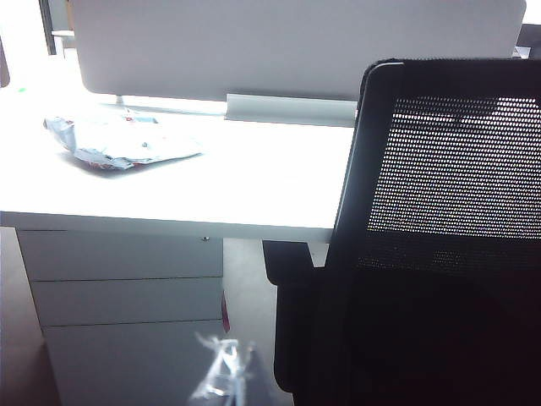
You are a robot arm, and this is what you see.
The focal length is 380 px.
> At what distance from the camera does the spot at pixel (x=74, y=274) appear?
about 31.3 in
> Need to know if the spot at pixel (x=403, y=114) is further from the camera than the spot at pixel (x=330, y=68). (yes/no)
no
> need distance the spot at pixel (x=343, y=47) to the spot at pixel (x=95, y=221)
about 32.2 in
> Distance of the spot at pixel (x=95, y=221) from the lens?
about 19.5 in
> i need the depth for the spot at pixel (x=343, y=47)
about 41.0 in
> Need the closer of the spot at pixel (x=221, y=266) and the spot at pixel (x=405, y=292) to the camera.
the spot at pixel (x=405, y=292)
